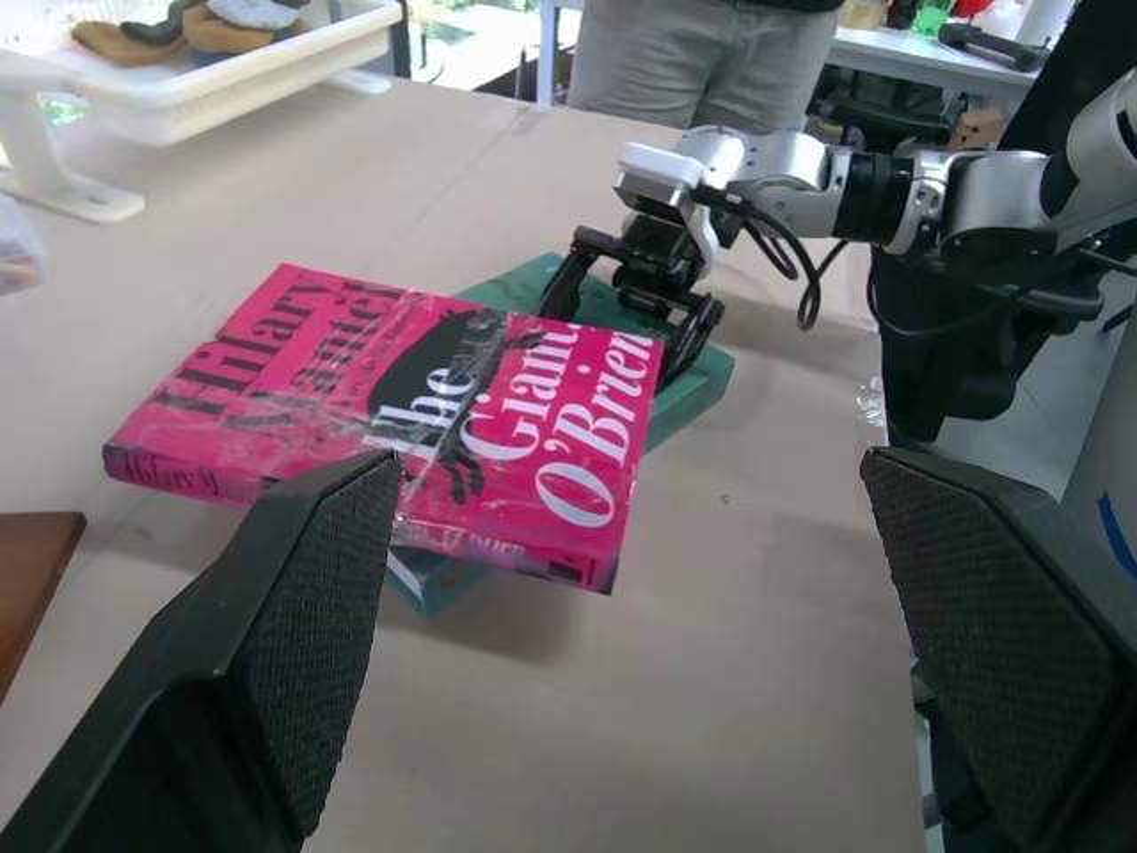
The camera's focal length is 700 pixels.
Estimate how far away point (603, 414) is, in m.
0.312
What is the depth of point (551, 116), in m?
0.787
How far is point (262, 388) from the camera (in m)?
0.310
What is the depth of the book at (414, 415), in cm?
32.0
